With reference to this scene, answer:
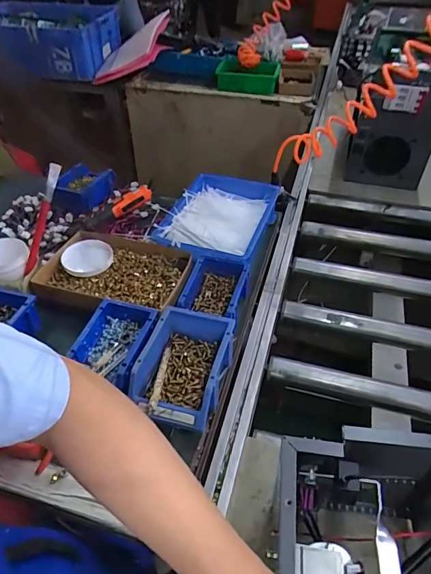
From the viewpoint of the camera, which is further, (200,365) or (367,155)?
(367,155)

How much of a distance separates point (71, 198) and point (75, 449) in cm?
80.1

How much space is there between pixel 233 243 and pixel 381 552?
61.7cm

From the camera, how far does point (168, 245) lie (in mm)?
832

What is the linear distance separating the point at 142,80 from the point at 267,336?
4.549 feet

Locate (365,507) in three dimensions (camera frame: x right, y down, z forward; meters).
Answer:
(0.202, 0.298, 0.557)

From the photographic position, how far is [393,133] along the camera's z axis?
106.8 centimetres

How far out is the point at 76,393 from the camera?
0.306m

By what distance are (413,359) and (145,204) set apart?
70.7 cm

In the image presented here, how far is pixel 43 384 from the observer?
0.285 metres

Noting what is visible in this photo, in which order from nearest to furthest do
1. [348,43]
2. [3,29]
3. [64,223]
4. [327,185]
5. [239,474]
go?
[239,474]
[64,223]
[327,185]
[348,43]
[3,29]

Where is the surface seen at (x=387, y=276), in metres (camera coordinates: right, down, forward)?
(0.389, -0.024, 0.931)

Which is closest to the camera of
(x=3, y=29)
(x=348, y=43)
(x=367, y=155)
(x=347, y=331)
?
(x=347, y=331)

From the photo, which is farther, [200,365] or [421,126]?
[421,126]

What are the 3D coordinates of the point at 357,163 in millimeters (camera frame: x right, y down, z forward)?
(369, -323, 1076)

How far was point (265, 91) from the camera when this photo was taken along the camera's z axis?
1.541 metres

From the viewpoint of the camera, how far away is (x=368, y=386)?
2.362 ft

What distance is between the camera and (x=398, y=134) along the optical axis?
42.17 inches

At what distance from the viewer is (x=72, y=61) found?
1.692m

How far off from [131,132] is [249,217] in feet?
4.196

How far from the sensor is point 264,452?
611mm

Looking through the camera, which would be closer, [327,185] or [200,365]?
[200,365]

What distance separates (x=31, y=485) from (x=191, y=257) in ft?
1.518
